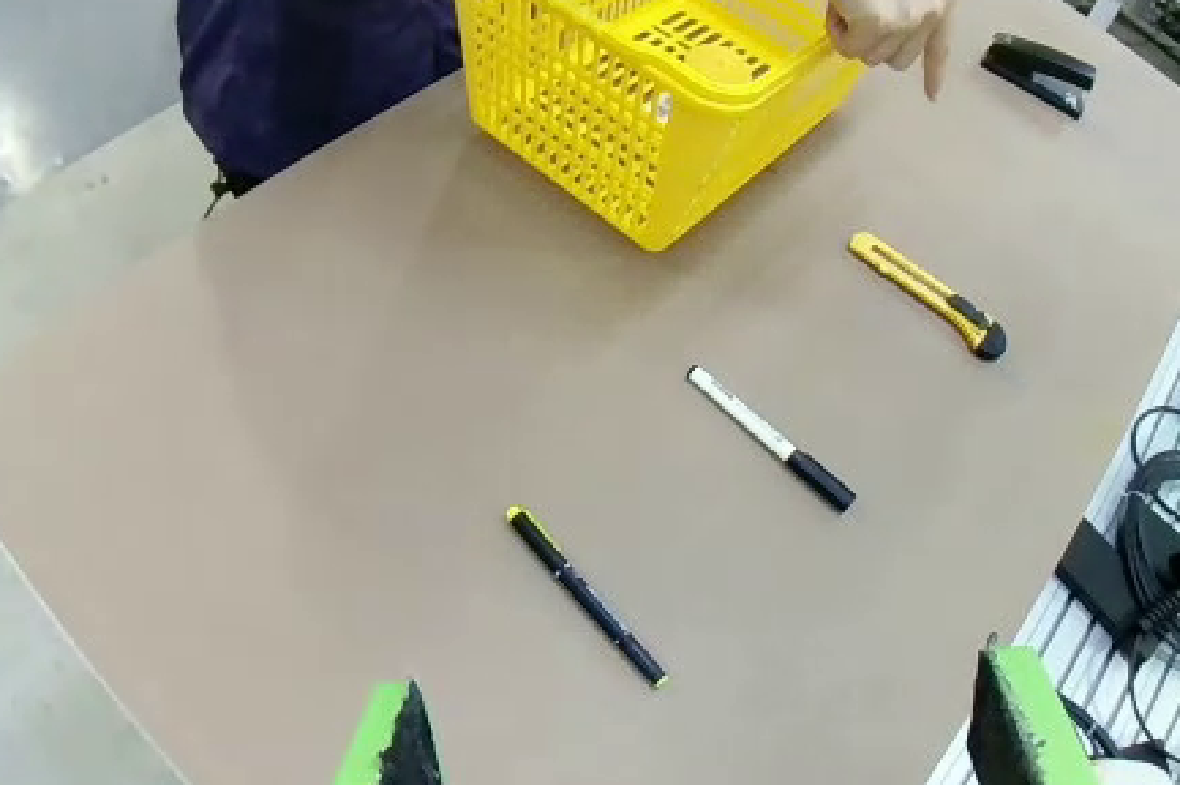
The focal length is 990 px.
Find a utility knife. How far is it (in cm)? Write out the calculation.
Pixel: (927, 293)
Edges: (855, 232), (1003, 353)
Span in the image = √((1003 − 855)² + (353 − 232)²) = 191 px
True span ≈ 14.7 cm
Distance from the camera = focal length × true span / span in the image = 990 × 14.7 / 191 = 76.2 cm
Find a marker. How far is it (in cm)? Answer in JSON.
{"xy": [769, 440], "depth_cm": 63.3}
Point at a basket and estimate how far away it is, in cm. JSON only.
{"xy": [641, 74], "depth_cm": 54.6}
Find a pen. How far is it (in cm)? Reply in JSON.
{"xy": [584, 595], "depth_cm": 54.9}
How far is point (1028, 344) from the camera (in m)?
0.738
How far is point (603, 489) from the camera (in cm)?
59.6
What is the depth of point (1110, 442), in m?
0.703
